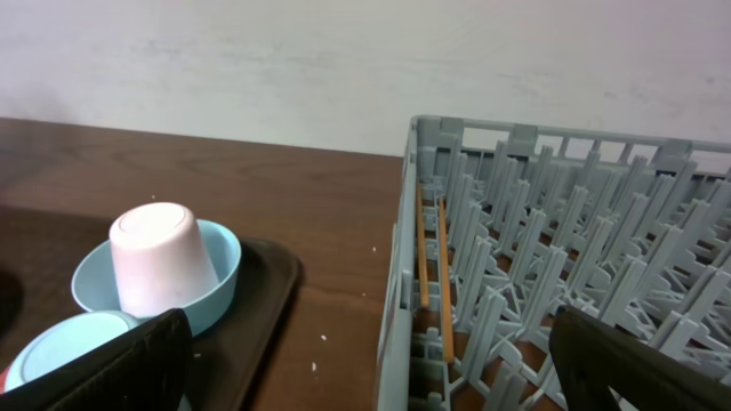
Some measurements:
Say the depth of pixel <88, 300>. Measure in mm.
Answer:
260 mm
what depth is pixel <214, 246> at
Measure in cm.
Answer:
32.3 cm
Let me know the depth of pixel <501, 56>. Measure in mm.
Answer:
522 mm
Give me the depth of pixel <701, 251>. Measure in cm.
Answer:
41.1 cm
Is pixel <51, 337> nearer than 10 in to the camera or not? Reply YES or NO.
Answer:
YES
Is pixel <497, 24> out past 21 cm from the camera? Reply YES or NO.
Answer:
YES
